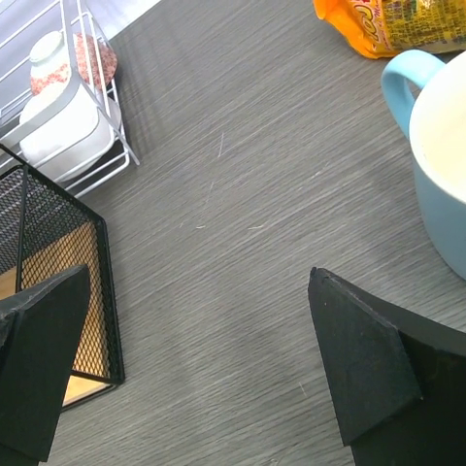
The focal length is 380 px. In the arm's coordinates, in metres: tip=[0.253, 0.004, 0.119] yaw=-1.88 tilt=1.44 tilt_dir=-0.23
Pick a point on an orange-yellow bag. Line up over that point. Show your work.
Orange-yellow bag: at (380, 28)
Where the gripper would land: (288, 343)
Error right in the picture ≈ 0.103 m
Error up in the picture ≈ 0.197 m
Picture right, in the arm's axes = (cos(yaw), sin(yaw)) = (cos(-1.88), sin(-1.88)) = (-0.304, -0.953)
Picture up, in the arm's axes = (-sin(yaw), cos(yaw)) = (0.953, -0.304)
Move = error right × picture right + error up × picture up = 0.103 × (-0.304, -0.953) + 0.197 × (0.953, -0.304) = (0.156, -0.158) m
Goal = tip + move = (0.253, 0.004) + (0.156, -0.158) = (0.409, -0.154) m
Distance to move = √(0.156² + (-0.158)²) = 0.222 m
Lined up before the move (within 0.02 m)? 0.222 ≥ 0.02, so no
